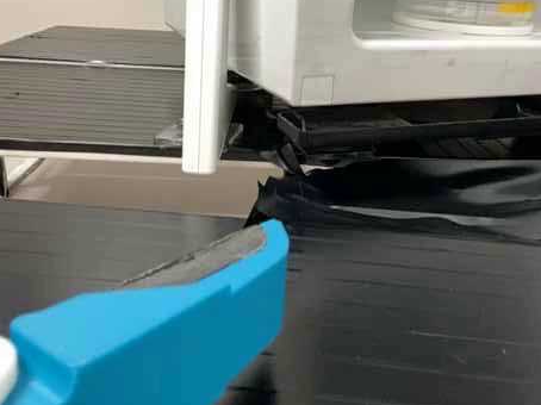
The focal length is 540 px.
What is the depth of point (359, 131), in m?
0.318
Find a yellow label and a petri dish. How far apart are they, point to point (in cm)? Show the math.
Yellow label: pixel (510, 8), depth ≈ 35.7 cm
Petri dish: pixel (439, 10), depth ≈ 36.5 cm
Offset across the image ≈ 4.5 cm
Depth offset = 36.5 − 35.7 = 0.8 cm
Straight-line distance = √(offset across the image² + depth offset²) = √(4.5² + 0.8²) = 4.6 cm
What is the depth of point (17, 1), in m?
0.978
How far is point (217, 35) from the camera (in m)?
0.315
